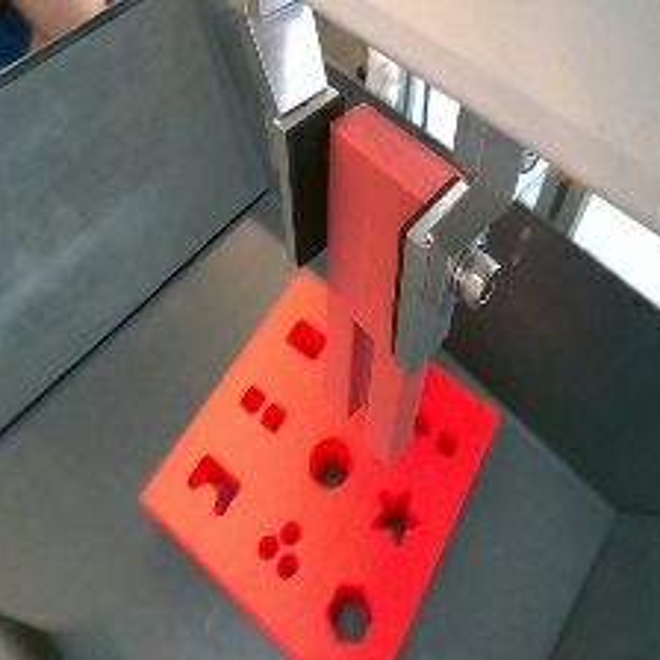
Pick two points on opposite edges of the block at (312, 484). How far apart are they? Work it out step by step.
True size ≈ 23.0 cm
Edge pixels: (203, 404), (431, 571)
Size in the image = √((431 - 203)² + (571 - 404)²) = 283 px
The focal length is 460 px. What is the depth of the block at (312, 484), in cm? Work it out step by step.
Distance = focal length × true size / size in the image = 460 × 23.0 / 283 = 37.4 cm
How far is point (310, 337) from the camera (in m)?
0.47
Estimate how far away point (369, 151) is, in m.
0.13
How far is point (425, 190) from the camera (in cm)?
12.1
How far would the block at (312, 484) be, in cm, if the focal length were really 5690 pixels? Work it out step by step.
Distance = focal length × true size / size in the image = 5690 × 23.0 / 283 = 462.4 cm
